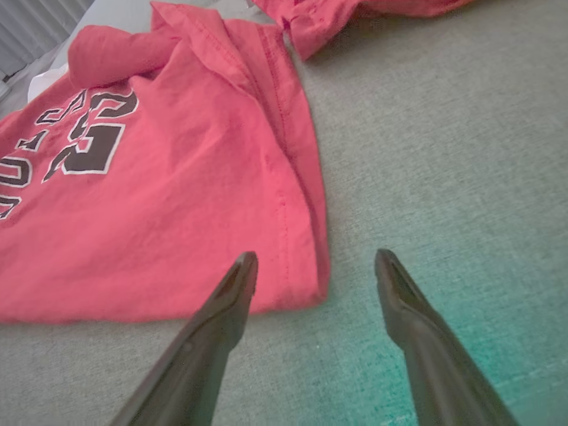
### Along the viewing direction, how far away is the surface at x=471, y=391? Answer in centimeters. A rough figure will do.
5 centimeters

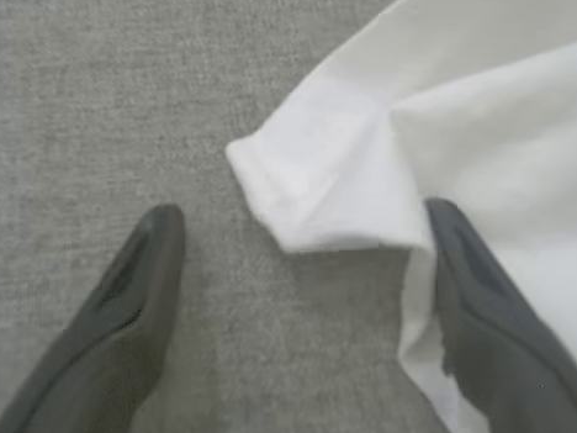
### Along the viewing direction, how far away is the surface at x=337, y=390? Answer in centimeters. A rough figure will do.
10 centimeters

